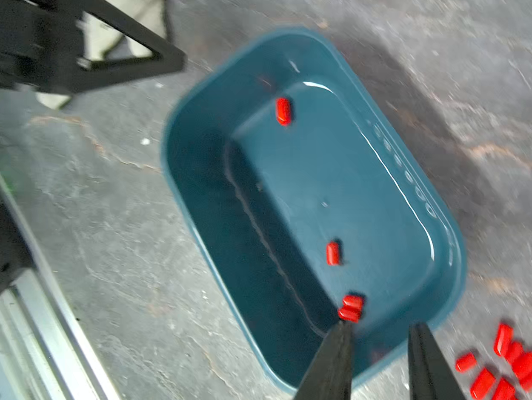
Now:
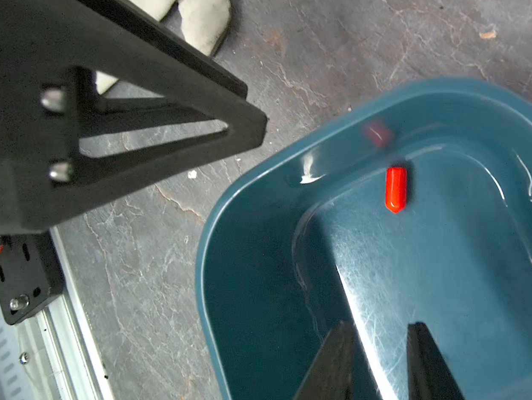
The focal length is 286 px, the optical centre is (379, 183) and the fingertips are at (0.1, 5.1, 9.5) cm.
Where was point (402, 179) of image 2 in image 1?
[286, 104]
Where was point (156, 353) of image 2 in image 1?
[124, 279]
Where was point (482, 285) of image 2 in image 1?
[342, 156]
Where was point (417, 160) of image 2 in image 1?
[292, 93]
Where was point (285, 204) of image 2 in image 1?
[214, 128]
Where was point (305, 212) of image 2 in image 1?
[229, 137]
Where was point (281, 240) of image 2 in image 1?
[214, 156]
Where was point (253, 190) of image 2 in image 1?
[190, 109]
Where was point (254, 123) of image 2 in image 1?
[177, 55]
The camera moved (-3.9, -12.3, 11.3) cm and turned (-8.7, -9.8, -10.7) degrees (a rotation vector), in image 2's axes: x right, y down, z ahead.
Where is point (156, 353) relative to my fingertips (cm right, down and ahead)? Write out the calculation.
Same point in image 1: (124, 279)
Lens distortion: small
With the camera's turn undone = (124, 279) rotated by (8.7, 9.8, 10.7) degrees = (198, 187)
Shift in y = 187 - 353 = -166 px
Pixels from centre = 187 - 183 = 4 px
Depth = (focal length · move down - pixels from centre · move ahead) / shift = (286 · (-12.3) - 4 · 11.3) / (-166) = (-3517.8 - 45.2) / (-166) = -3563 / (-166) = 21.5 cm
Right of the camera ≈ -16.8 cm
Down from the camera ≈ 12.0 cm
From the fingertips = (right, down, depth) - fingertips = (-16.8, 12.0, 21.5) - (0.1, 5.1, 9.5) = (-16.9, 6.9, 12.0) cm
Between the fingers? no
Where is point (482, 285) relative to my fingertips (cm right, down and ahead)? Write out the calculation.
Same point in image 1: (342, 156)
Lens distortion: small
With the camera's turn undone = (342, 156) rotated by (8.7, 9.8, 10.7) degrees = (400, 110)
Shift in y = 110 - 285 = -175 px
Pixels from centre = 110 - 183 = -73 px
Depth = (focal length · move down - pixels from centre · move ahead) / shift = (286 · (-12.3) - (-73) · 11.3) / (-175) = (-3517.8 - (-824.9)) / (-175) = -2692.9 / (-175) = 15.4 cm
Right of the camera ≈ 5.6 cm
Down from the camera ≈ 5.1 cm
From the fingertips = (right, down, depth) - fingertips = (5.6, 5.1, 15.4) - (0.1, 5.1, 9.5) = (5.5, 0.0, 5.9) cm
Between the fingers? no
